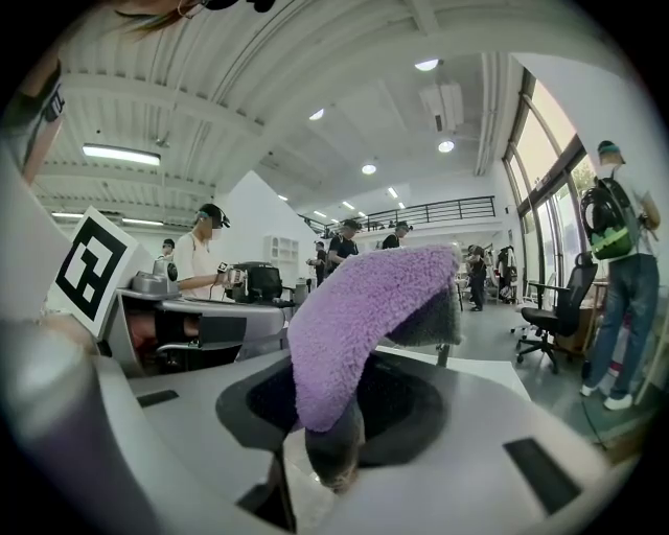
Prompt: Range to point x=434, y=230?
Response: It's roughly 5.01 m from the lens.

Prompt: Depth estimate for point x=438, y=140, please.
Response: 3.58 m, roughly.

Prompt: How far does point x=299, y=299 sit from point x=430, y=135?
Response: Around 6.42 m, point to point.

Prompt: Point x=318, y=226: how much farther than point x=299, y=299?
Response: By about 2.93 m.

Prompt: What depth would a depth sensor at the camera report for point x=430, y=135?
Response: I'd estimate 3.52 m.

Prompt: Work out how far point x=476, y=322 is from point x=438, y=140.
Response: Around 5.27 m.

